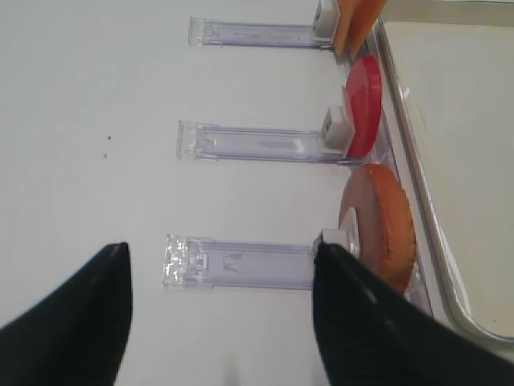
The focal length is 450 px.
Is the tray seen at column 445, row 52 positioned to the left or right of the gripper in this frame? Right.
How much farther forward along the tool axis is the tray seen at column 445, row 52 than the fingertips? Roughly 0.322 meters.
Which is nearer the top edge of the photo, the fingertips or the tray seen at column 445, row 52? The tray seen at column 445, row 52.
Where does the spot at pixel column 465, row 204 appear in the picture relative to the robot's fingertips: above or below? Above.
